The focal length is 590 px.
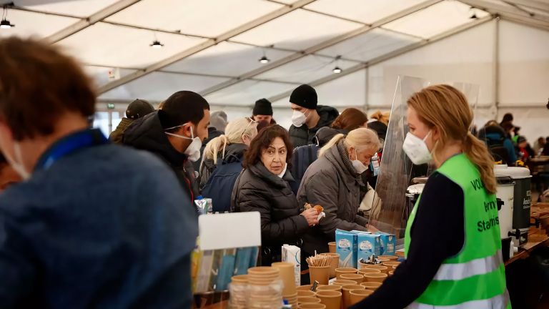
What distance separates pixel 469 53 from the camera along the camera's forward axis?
14.1 m

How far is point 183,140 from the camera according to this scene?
2.82m

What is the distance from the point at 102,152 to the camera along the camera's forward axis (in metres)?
1.15

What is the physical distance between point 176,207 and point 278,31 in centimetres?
996

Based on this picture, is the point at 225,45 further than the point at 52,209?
Yes

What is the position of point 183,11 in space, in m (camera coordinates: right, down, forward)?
(-1.36, -2.13, 8.81)

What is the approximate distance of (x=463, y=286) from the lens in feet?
6.82

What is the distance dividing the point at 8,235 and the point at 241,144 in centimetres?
343

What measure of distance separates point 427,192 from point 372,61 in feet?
44.0

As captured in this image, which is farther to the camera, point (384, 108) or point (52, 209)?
point (384, 108)

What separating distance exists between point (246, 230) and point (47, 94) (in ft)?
3.35

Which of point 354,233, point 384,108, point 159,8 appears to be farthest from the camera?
point 384,108

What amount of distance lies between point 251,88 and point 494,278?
11.9 metres

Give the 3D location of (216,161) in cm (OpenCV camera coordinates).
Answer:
(-43, 5, 443)

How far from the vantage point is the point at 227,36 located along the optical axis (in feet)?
33.9

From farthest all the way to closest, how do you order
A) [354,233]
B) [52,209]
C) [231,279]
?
[354,233] → [231,279] → [52,209]

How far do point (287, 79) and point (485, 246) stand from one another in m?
12.4

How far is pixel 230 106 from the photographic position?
13992 mm

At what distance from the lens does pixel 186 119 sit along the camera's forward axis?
2799mm

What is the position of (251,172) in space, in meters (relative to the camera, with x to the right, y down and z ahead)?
(-0.13, 0.11, 3.54)

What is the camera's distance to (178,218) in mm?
1166

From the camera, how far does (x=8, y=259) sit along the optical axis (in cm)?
102

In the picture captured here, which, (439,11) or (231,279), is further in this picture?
(439,11)
